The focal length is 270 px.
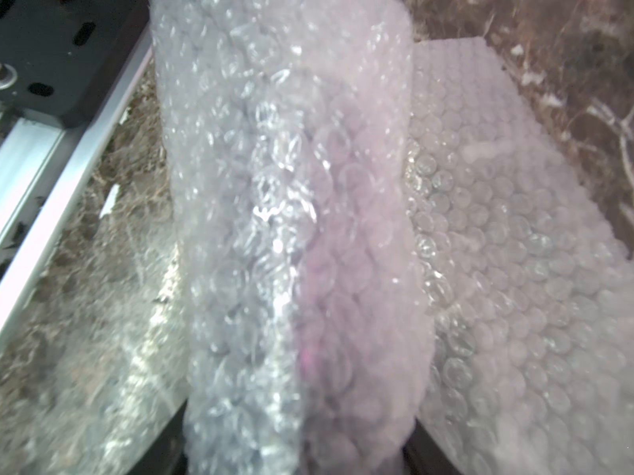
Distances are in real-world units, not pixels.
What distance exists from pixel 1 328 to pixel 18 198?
51 millimetres

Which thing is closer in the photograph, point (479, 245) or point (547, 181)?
point (479, 245)

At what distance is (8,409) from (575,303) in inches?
9.54

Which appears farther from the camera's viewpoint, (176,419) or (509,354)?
(509,354)

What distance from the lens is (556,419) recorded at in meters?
0.123

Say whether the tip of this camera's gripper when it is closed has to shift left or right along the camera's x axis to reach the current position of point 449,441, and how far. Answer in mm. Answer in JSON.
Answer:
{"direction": "right", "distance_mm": 61}

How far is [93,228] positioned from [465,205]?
17.8 centimetres

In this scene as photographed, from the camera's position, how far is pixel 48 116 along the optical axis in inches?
4.24

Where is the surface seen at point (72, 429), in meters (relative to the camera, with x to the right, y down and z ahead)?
(-0.087, 0.064, 0.086)

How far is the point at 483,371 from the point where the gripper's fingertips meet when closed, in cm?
8.5

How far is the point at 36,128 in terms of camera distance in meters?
0.112

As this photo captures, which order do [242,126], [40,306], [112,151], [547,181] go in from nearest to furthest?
[242,126] < [40,306] < [112,151] < [547,181]

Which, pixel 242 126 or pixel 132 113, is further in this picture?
pixel 132 113

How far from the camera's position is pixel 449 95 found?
6.60 inches

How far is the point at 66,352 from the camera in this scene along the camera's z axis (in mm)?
91

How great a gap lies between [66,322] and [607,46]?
14.19 inches

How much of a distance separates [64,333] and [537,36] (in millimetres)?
316

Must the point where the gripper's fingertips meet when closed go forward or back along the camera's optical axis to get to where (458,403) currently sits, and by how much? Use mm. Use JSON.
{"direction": "forward", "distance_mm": 22}

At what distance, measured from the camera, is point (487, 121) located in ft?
0.548

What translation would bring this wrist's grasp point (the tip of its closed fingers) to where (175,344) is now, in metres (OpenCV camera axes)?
(-0.047, -0.011, 0.005)

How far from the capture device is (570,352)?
0.134 metres

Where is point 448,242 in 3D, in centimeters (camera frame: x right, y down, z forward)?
(6.4, 0.2, 13.8)

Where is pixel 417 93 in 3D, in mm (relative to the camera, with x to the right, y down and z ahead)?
(58, -79, 163)

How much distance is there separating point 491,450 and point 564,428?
35 millimetres

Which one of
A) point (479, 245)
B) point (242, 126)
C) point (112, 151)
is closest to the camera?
point (242, 126)

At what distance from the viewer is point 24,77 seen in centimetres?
10.7

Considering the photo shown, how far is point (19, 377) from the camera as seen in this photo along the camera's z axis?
0.086 m
